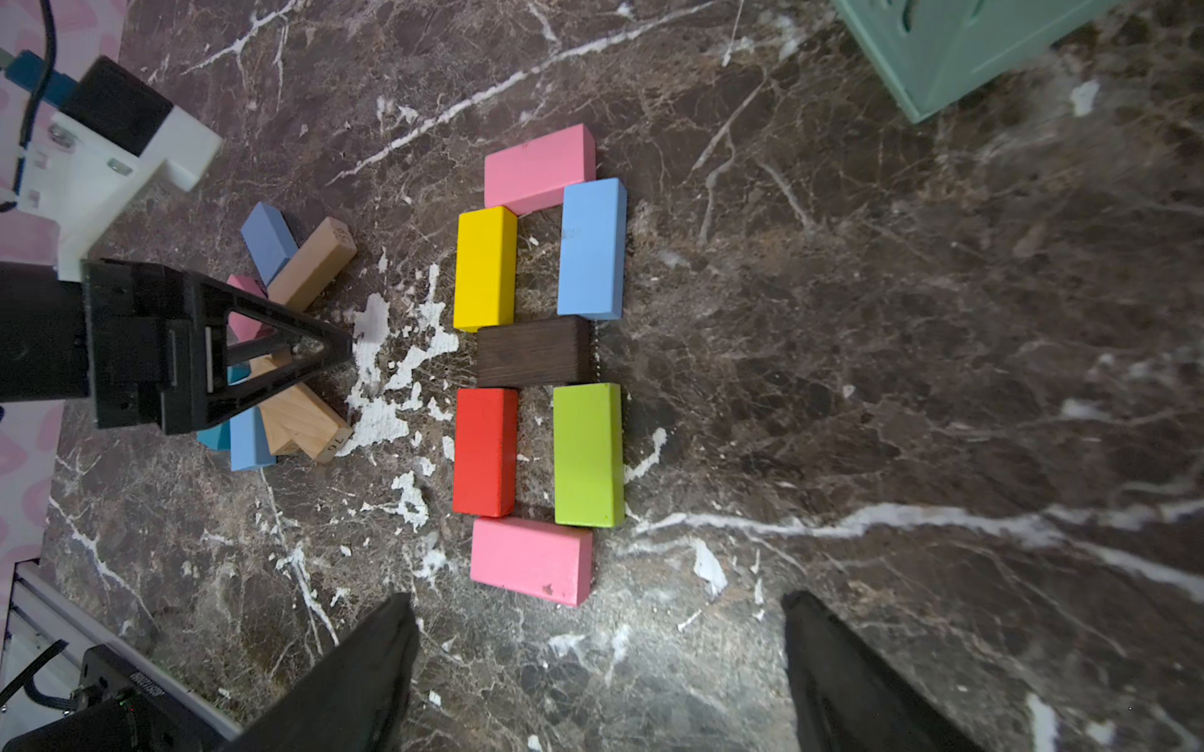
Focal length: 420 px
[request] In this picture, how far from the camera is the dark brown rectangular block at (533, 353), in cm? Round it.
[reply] I'd say 21 cm.
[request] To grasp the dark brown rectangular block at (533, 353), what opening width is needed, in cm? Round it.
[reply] I'd say 3 cm.
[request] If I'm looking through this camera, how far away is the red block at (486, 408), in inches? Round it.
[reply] The depth is 9 in.
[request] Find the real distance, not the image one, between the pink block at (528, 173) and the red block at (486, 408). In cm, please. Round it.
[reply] I get 12 cm.
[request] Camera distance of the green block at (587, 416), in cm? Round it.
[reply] Roughly 19 cm.
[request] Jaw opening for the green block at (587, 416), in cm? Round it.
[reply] Just about 3 cm.
